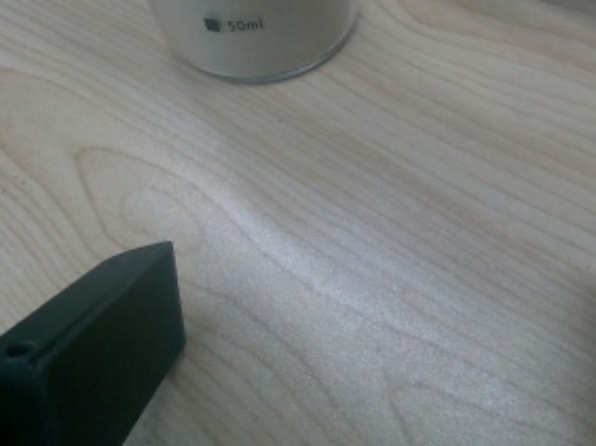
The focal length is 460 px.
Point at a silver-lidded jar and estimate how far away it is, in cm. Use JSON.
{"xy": [254, 26], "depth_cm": 11.8}
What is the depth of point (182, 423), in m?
0.093
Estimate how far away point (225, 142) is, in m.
0.126
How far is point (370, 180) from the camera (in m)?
0.120
